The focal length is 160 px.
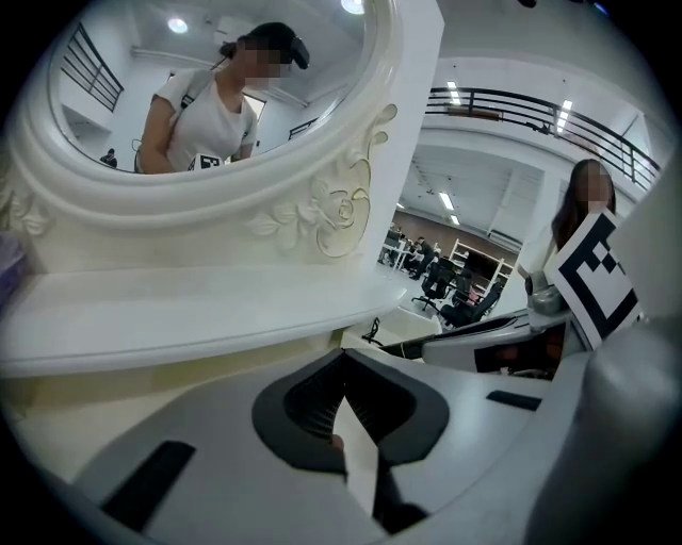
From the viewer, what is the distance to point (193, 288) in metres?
0.122

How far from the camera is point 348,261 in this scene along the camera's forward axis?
0.313 metres

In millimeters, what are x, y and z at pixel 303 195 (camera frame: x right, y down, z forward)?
(-52, -102, 200)

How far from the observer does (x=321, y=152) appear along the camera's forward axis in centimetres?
17.3

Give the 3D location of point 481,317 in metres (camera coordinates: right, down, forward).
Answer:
(1.819, 0.604, 1.685)

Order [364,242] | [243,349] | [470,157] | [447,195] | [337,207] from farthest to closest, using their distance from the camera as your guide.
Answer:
[447,195] > [470,157] > [364,242] > [337,207] > [243,349]

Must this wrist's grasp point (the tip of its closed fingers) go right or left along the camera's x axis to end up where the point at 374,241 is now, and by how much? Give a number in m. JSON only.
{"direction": "right", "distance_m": 0.078}

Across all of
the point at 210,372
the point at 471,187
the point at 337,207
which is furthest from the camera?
the point at 471,187

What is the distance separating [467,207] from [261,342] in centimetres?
483.7

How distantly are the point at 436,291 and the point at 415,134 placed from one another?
3116mm

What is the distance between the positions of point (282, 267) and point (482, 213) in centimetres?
484.4

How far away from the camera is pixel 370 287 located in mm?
262

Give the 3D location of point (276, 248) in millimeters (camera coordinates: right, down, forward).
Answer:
(-89, -31, 207)

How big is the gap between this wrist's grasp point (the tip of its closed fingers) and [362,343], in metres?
0.077

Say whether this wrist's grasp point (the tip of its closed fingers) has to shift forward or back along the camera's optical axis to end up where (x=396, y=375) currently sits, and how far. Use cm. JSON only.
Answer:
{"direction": "back", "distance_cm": 4.4}

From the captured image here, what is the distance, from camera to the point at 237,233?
0.537 feet

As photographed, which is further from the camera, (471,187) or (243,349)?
(471,187)

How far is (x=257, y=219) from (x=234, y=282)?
0.077 meters

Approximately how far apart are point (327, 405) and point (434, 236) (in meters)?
4.984

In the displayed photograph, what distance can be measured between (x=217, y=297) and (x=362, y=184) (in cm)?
26.5

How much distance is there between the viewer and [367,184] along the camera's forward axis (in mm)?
264

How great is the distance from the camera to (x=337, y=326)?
15.2 cm

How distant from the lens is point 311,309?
15.3cm

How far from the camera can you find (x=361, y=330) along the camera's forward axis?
0.222 meters

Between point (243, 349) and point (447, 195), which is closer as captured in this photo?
point (243, 349)

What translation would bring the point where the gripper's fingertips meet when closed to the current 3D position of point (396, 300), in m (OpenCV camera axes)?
(0.076, -0.009, 0.129)

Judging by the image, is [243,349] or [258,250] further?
[258,250]
